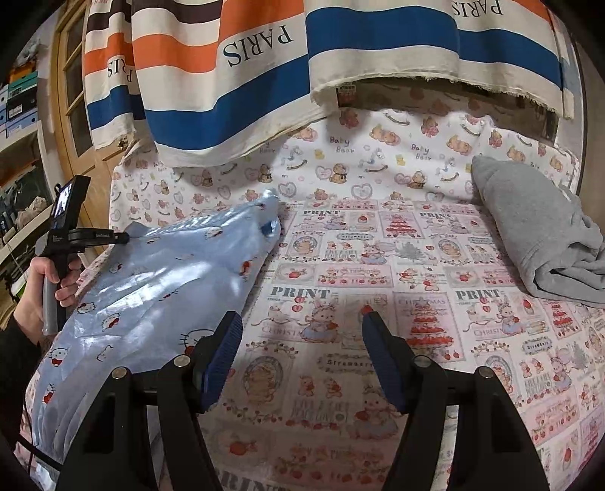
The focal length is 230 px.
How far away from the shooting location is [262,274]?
236 mm

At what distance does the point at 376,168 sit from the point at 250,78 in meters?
0.24

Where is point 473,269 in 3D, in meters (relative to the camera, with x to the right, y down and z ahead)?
(0.183, 0.015, 0.200)

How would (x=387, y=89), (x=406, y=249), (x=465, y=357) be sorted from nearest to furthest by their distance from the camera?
(x=465, y=357) < (x=406, y=249) < (x=387, y=89)

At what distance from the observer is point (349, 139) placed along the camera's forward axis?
322 mm

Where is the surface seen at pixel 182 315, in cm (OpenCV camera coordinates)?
(-9.1, 4.6, 15.4)

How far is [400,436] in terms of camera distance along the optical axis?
9.6 centimetres

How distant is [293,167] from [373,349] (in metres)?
0.34

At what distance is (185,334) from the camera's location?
14.1cm

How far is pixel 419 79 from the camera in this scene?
0.32 m

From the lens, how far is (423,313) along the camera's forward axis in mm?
170

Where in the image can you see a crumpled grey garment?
(540,234)

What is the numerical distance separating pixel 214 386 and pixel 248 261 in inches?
6.05

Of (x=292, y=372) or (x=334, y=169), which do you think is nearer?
(x=292, y=372)

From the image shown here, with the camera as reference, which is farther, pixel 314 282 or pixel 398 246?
pixel 398 246

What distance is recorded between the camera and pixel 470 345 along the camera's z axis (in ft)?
0.44

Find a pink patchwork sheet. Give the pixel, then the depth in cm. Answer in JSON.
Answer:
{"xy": [396, 272], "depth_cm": 21.5}

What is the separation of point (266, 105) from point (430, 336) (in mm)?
356

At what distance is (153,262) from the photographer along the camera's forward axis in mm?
255
